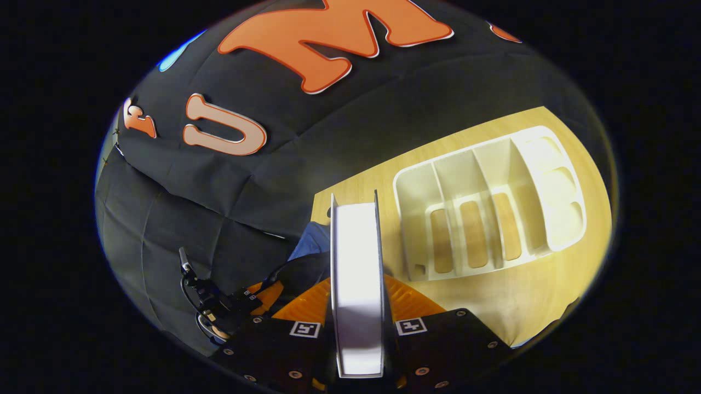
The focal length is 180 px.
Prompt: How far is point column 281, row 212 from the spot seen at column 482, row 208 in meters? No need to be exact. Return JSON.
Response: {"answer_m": 0.83}

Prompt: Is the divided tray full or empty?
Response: Empty

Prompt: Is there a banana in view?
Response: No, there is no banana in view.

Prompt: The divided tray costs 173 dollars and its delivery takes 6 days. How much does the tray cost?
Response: The tray costs 173 dollars.

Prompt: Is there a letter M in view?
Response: Yes, there is a large orange letter M at the top.

